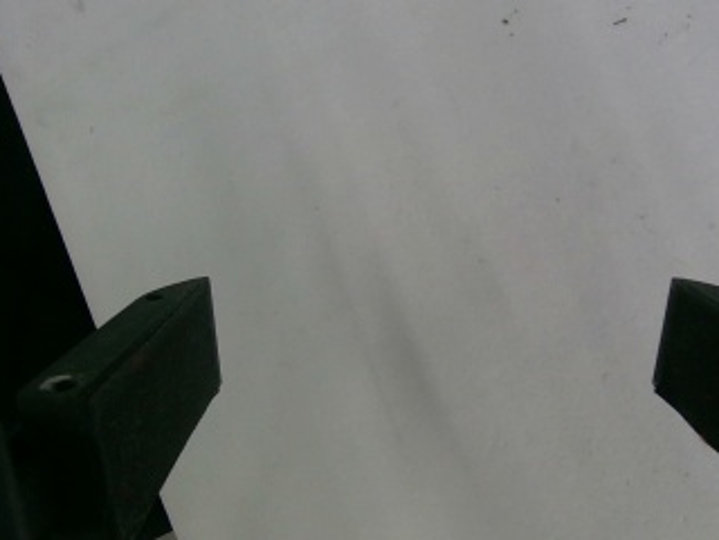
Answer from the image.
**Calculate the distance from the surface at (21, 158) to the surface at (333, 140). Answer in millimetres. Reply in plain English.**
Roughly 133 mm in a straight line.

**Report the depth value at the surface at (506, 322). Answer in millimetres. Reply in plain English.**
It's 168 mm away.

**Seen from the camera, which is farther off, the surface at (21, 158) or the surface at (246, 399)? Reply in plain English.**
It's the surface at (21, 158).

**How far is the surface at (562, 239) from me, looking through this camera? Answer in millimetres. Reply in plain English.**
About 167 mm from the camera.

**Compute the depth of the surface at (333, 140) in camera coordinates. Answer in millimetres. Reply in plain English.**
About 182 mm.

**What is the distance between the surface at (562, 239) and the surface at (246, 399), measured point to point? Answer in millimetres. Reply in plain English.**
I'd say 127 mm.

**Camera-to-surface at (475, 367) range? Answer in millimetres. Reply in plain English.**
169 mm, roughly.

